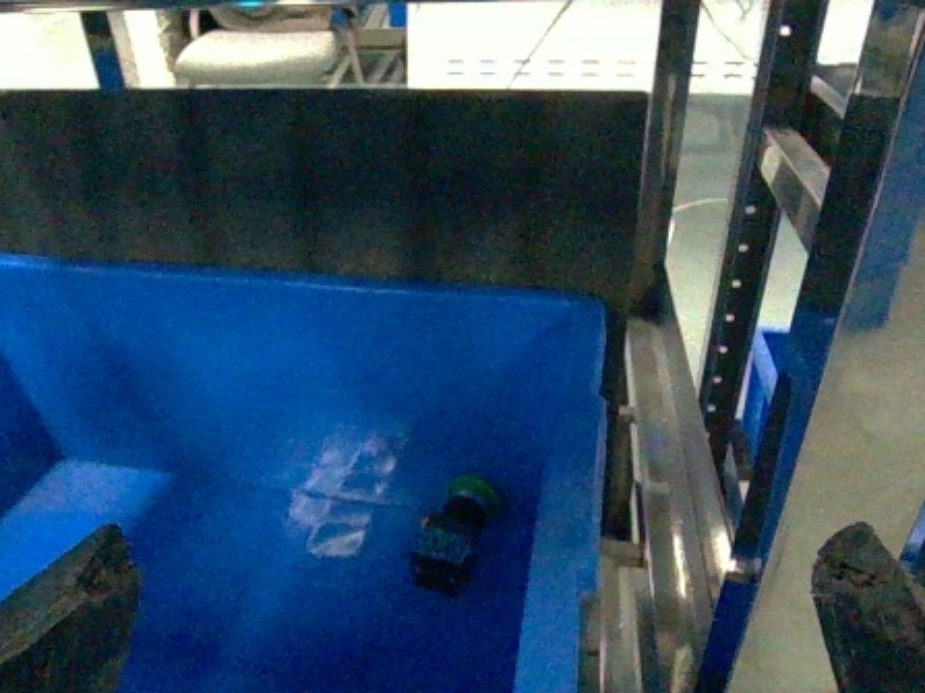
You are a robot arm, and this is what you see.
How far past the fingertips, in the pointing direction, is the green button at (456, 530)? 32.5 cm.
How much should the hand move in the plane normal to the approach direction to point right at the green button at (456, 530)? 1.8 cm to the right, 28.1 cm down.
